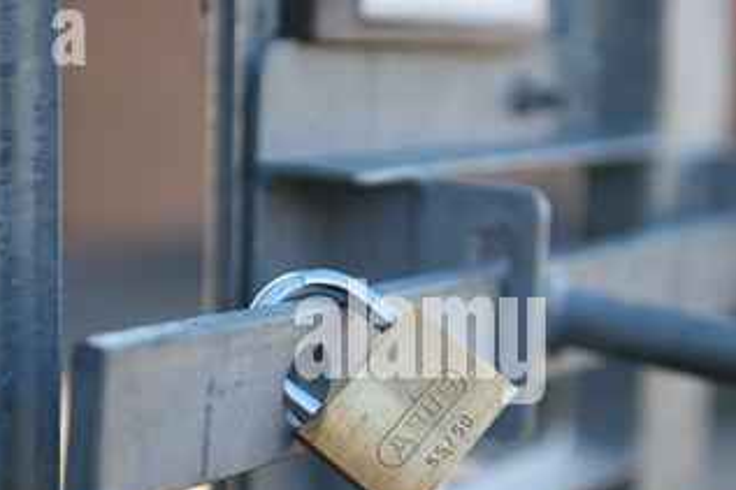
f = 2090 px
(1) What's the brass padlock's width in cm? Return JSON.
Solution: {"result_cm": 5.3}
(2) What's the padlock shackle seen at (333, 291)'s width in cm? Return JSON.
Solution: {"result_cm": 3.8}
